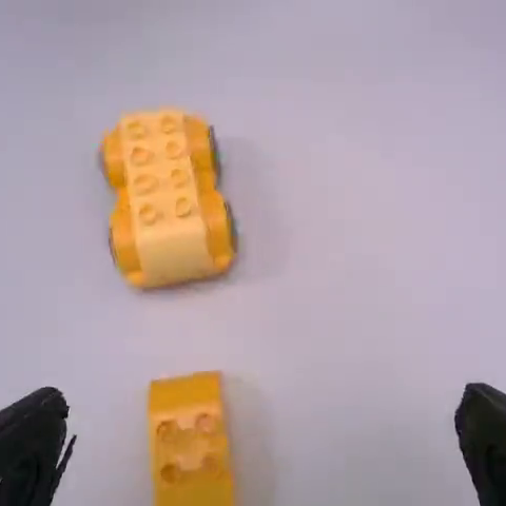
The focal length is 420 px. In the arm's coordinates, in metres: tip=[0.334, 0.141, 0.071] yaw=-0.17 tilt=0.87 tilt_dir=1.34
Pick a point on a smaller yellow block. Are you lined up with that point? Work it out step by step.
Smaller yellow block: at (190, 439)
Spot straight below the gripper: (249, 426)
Gap right in the picture ≈ -0.024 m
Gap up in the picture ≈ -0.006 m
Picture right, in the arm's axes = (cos(yaw), sin(yaw)) = (cos(-0.17), sin(-0.17)) = (0.986, -0.169)
Picture up, in the arm's axes = (-sin(yaw), cos(yaw)) = (0.169, 0.986)
Move = gap right * picture right + gap up * picture up = -0.024 * (0.986, -0.169) + (-0.006) * (0.169, 0.986) = (-0.025, -0.002) m
Target = tip + move = (0.334, 0.141) + (-0.025, -0.002) = (0.309, 0.139) m
Length of the move = sqrt((-0.025)^2 + (-0.002)^2) = 0.025 m
Lined up (within 0.02 m)? 0.025 >= 0.02, so no
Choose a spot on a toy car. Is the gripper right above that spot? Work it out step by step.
Toy car: at (168, 194)
Spot straight below the gripper: (249, 426)
Gap right in the picture ≈ -0.041 m
Gap up in the picture ≈ 0.102 m
Picture right, in the arm's axes = (cos(yaw), sin(yaw)) = (cos(-0.17), sin(-0.17)) = (0.986, -0.169)
Picture up, in the arm's axes = (-sin(yaw), cos(yaw)) = (0.169, 0.986)
Move = gap right * picture right + gap up * picture up = -0.041 * (0.986, -0.169) + 0.102 * (0.169, 0.986) = (-0.023, 0.108) m
Target = tip + move = (0.334, 0.141) + (-0.023, 0.108) = (0.311, 0.249) m
Length of the move = sqrt((-0.023)^2 + 0.108^2) = 0.110 m
Lined up (within 0.02 m)? 0.110 >= 0.02, so no
